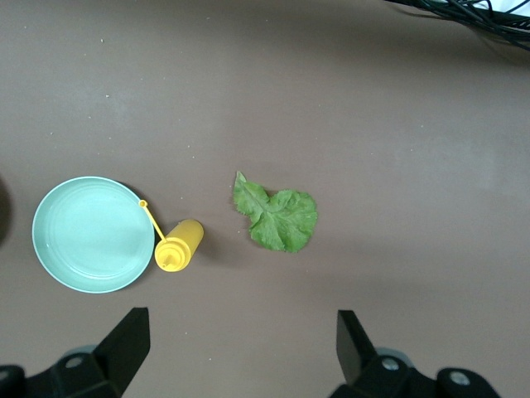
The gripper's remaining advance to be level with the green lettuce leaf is 0.400m.
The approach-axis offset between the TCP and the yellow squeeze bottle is 0.247m.
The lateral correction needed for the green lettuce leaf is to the right.
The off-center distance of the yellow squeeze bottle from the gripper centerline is 0.104m left.
